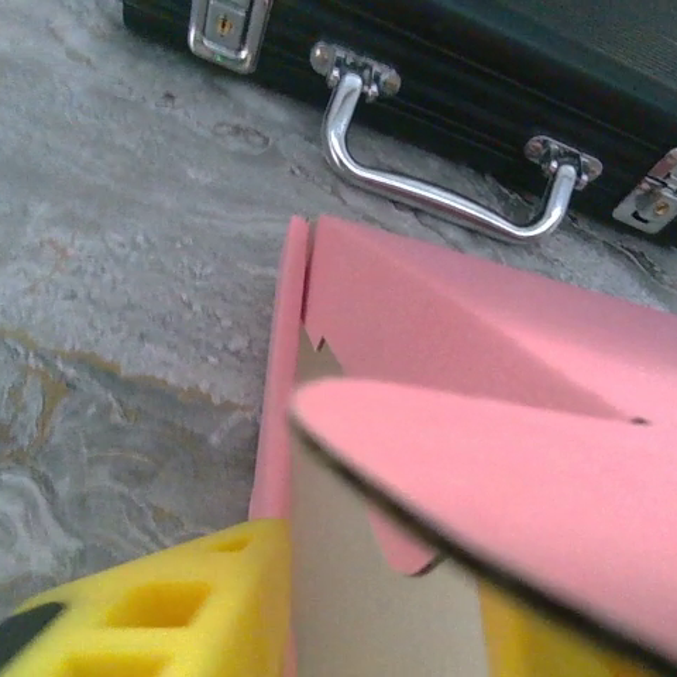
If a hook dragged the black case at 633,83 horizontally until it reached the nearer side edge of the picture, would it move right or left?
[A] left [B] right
[B] right
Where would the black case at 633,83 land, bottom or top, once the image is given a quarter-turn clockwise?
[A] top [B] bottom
[B] bottom
